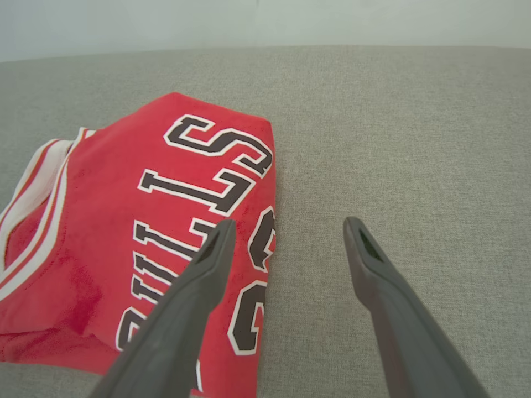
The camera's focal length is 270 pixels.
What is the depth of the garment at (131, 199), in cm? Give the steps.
Actual size ≈ 17.2 cm
Opposite edges: (102, 372), (147, 105)
Apparent size = √((147 - 102)² + (372 - 105)²) = 271 px
Distance = focal length × actual size / apparent size = 270 × 17.2 / 271 = 17.1 cm
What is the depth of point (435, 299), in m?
0.18
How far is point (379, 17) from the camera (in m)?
0.44
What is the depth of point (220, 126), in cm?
16.1
